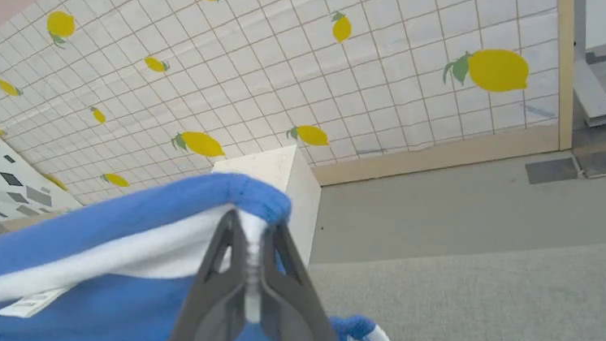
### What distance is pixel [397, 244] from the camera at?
779 millimeters

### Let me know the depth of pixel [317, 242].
857 millimeters

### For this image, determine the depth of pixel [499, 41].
645 millimeters

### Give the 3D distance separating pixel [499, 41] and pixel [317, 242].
476 millimeters

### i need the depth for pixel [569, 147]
771 millimeters

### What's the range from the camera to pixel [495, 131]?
763 millimeters

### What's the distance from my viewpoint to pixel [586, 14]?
773 millimeters

